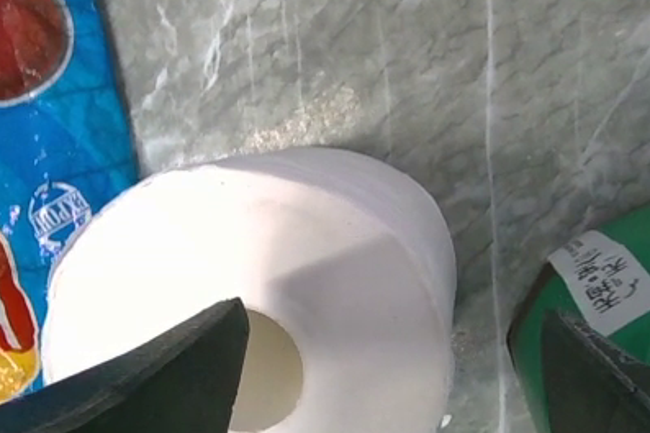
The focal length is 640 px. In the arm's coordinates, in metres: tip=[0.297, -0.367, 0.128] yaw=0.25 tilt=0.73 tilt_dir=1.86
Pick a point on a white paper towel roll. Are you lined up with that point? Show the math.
White paper towel roll: at (336, 253)
Going straight down, the gripper lands at: (394, 304)
Gap right in the image: about -0.014 m
Gap up in the image: about 0.013 m
Image right, in the arm's axes = (cos(yaw), sin(yaw)) = (cos(0.25), sin(0.25)) = (0.969, 0.247)
Image up, in the arm's axes = (-sin(yaw), cos(yaw)) = (-0.247, 0.969)
Move = gap right * image right + gap up * image up = -0.014 * (0.969, 0.247) + 0.013 * (-0.247, 0.969) = (-0.017, 0.009) m
New position = tip + move = (0.297, -0.367) + (-0.017, 0.009) = (0.280, -0.358) m
Distance to move = sqrt((-0.017)^2 + 0.009^2) = 0.019 m
Lined up (within 0.02 m)? 0.019 < 0.02, so yes
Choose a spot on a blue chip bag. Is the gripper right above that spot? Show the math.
Blue chip bag: at (12, 135)
Going straight down, the gripper lands at: (394, 304)
Gap right in the image: about -0.152 m
Gap up in the image: about 0.042 m
Image right, in the arm's axes = (cos(yaw), sin(yaw)) = (cos(0.25), sin(0.25)) = (0.969, 0.247)
Image up, in the arm's axes = (-sin(yaw), cos(yaw)) = (-0.247, 0.969)
Move = gap right * image right + gap up * image up = -0.152 * (0.969, 0.247) + 0.042 * (-0.247, 0.969) = (-0.158, 0.003) m
New position = tip + move = (0.297, -0.367) + (-0.158, 0.003) = (0.139, -0.364) m
Distance to move = sqrt((-0.158)^2 + 0.003^2) = 0.158 m
Lined up (within 0.02 m)? 0.158 >= 0.02, so no
